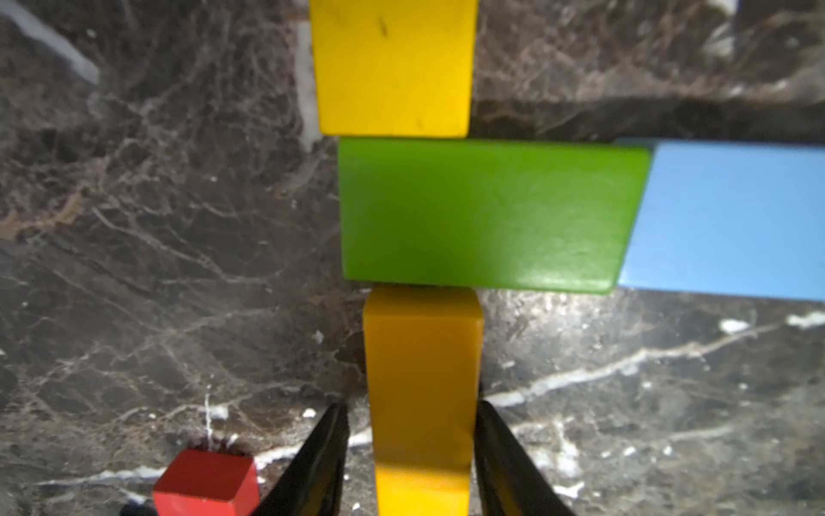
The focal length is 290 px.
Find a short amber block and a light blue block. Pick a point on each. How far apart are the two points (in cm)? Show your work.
Short amber block: at (422, 379), depth ≈ 7.5 cm
Light blue block: at (732, 218), depth ≈ 5.6 cm
Gap in the image plane ≈ 7.0 cm
Depth gap = 7.5 − 5.6 = 1.9 cm
Straight-line distance = √(gap in the image plane² + depth gap²) = √(7.0² + 1.9²) = 7.3 cm
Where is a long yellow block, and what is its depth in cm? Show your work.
Position in the image: (392, 67)
Opposite edges: (314, 69), (472, 69)
Span in pixels = 472 − 314 = 158 px
Physical span ≈ 2.9 cm
Distance from the camera = focal length × physical span ÷ span in pixels = 290 × 2.9 ÷ 158 = 5.3 cm
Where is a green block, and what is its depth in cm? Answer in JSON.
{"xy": [490, 214], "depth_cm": 5.9}
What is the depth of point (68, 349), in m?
0.101
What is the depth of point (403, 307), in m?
0.071
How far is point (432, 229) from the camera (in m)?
0.061
